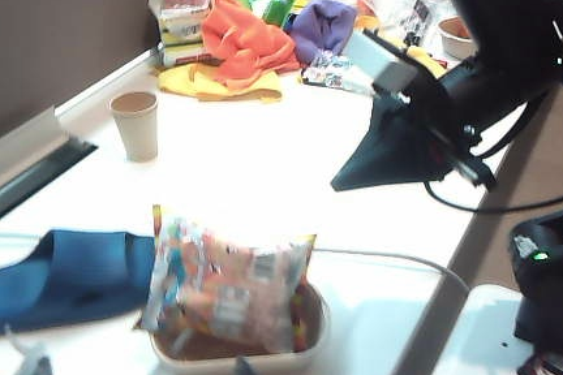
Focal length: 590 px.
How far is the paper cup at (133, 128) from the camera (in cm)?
96.0
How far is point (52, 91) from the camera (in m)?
1.05
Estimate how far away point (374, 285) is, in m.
0.71
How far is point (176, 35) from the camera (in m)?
1.14
